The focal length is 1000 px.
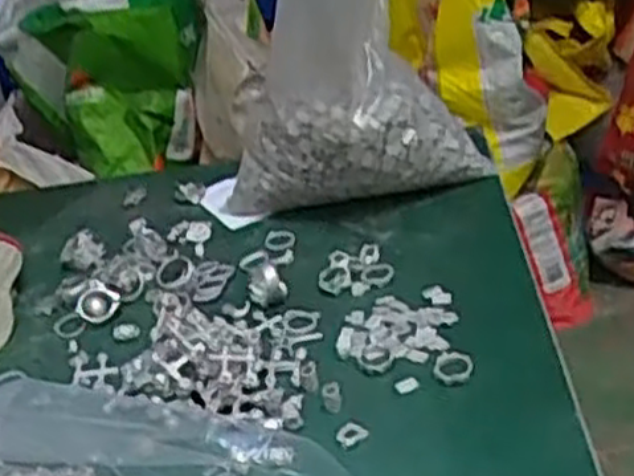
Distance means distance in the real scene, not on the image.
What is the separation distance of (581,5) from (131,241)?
51.79 inches

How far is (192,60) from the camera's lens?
160.7 centimetres

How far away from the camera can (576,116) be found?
1814 mm

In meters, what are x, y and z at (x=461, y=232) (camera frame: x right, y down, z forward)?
(0.101, -0.004, 0.697)

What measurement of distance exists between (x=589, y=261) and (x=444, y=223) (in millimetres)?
1191

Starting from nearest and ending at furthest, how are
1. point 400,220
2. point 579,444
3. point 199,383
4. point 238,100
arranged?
point 579,444, point 199,383, point 400,220, point 238,100

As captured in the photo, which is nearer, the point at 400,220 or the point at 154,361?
the point at 154,361

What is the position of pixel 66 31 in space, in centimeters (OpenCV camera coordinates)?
(-38.2, -31.6, 153.9)

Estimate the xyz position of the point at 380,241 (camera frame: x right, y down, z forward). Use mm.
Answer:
(44, 3, 690)

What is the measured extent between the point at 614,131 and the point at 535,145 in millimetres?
183

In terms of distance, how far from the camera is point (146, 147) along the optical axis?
165.9cm

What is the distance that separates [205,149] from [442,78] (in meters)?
0.406

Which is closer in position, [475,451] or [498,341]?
[475,451]

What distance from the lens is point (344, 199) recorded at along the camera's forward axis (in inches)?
28.43

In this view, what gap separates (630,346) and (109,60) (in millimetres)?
983

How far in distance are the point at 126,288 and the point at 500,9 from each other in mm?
1102

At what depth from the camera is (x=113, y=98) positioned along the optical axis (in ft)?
5.239

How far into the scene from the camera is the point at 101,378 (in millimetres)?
610

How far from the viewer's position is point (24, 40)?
5.103 ft

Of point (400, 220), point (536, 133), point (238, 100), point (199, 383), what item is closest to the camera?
point (199, 383)

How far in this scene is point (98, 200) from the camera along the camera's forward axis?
2.653 feet

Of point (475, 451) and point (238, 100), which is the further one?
point (238, 100)

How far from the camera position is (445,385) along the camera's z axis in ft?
1.854
